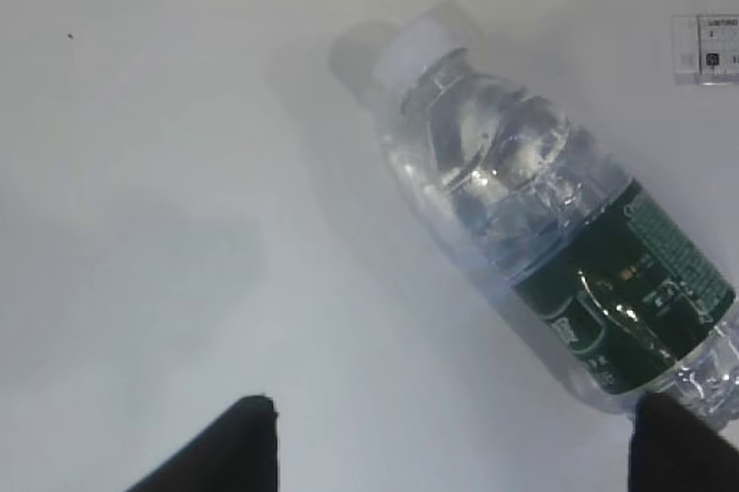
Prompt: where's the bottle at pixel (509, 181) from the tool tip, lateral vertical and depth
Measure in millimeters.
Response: right by 20, up by 11, forward by 133

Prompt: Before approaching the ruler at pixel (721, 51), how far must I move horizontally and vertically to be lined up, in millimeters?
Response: right by 113, up by 47

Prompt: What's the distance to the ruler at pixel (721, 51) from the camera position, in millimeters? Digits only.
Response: 297

